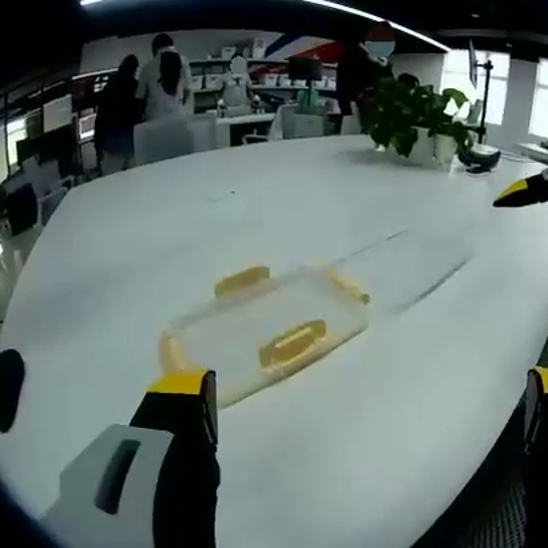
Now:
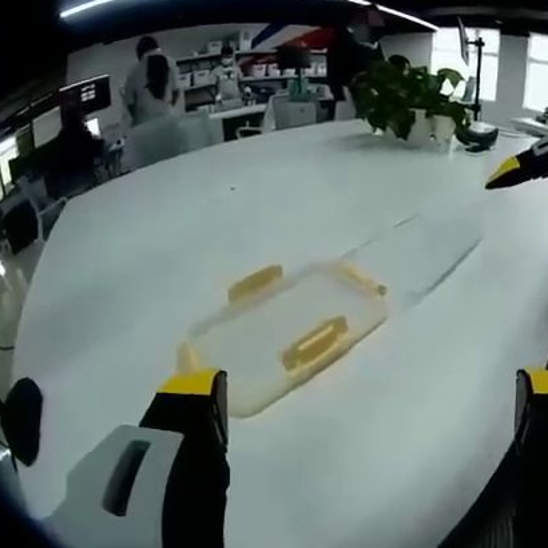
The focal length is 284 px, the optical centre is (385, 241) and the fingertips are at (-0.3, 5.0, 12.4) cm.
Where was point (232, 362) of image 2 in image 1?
[212, 356]
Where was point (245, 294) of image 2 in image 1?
[231, 292]
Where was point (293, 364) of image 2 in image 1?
[269, 361]
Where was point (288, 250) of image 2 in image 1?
[279, 252]
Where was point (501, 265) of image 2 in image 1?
[494, 281]
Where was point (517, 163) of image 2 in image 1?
[526, 185]
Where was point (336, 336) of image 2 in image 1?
[313, 338]
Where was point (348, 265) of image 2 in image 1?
[334, 272]
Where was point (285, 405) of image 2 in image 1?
[261, 399]
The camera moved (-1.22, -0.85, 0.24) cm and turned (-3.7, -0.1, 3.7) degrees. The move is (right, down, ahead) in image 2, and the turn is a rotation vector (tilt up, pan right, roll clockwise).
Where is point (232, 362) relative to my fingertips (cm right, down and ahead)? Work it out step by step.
Match in image 1: (212, 356)
Lens distortion: too large to triangulate
Depth by eye ≈ 19.6 cm
Right of the camera ≈ -12.7 cm
Down from the camera ≈ 10.0 cm
From the fingertips = (right, down, depth) - fingertips = (-12.7, 10.0, 19.6) - (-0.3, 5.0, 12.4) = (-12.4, 5.0, 7.2) cm
Is that point where the fingertips would close? no
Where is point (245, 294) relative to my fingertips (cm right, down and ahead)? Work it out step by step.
Match in image 1: (231, 292)
Lens distortion: too large to triangulate
Depth by eye ≈ 24.0 cm
Right of the camera ≈ -13.1 cm
Down from the camera ≈ 5.0 cm
From the fingertips = (right, down, depth) - fingertips = (-13.1, 5.0, 24.0) - (-0.3, 5.0, 12.4) = (-12.8, 0.0, 11.6) cm
Is that point where the fingertips would close? no
